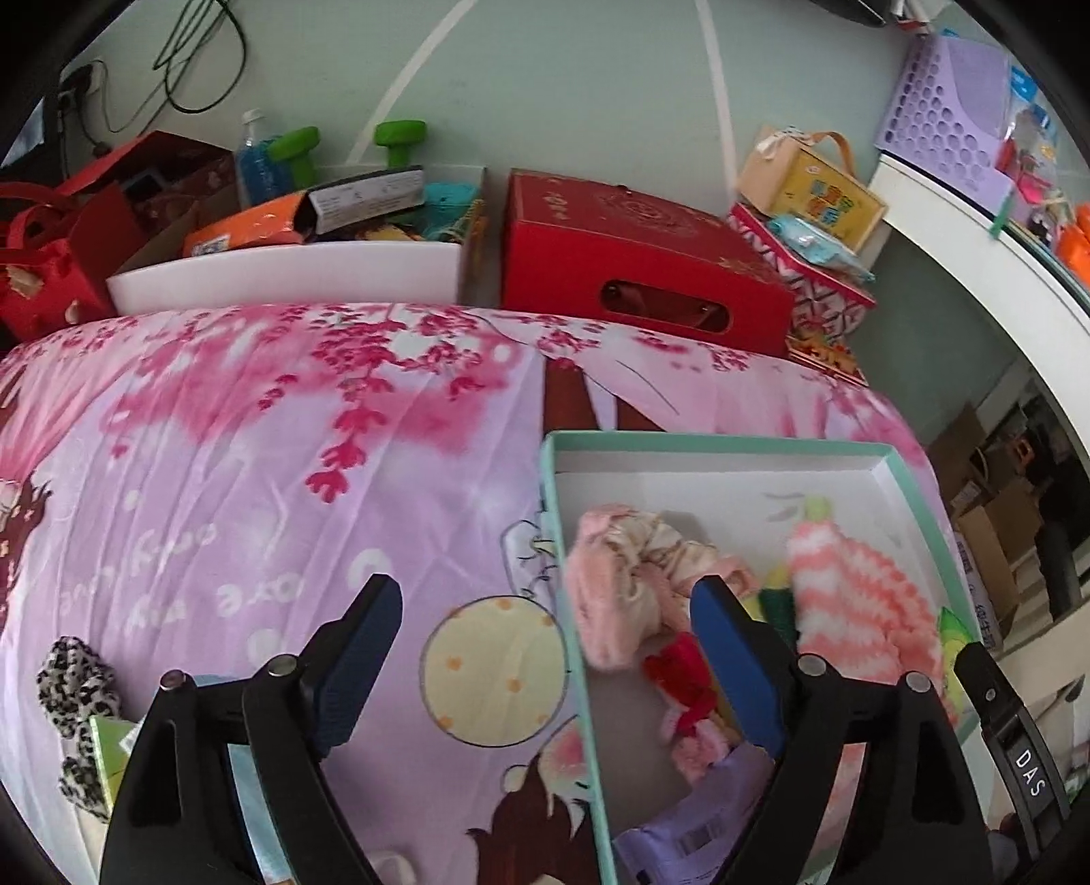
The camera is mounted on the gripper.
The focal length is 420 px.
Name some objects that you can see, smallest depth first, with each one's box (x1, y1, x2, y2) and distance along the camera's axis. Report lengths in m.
pink striped fuzzy sock: [788, 519, 944, 851]; 0.129 m
pink scrunchie: [564, 504, 759, 671]; 0.145 m
red fabric toy: [642, 632, 717, 737]; 0.146 m
orange box: [183, 191, 317, 257]; 0.242 m
white cardboard box: [107, 240, 478, 315]; 0.289 m
red cardboard box: [501, 170, 794, 356]; 0.347 m
green dumbbell: [373, 120, 427, 169]; 0.382 m
red cardboard box: [727, 202, 875, 344]; 0.446 m

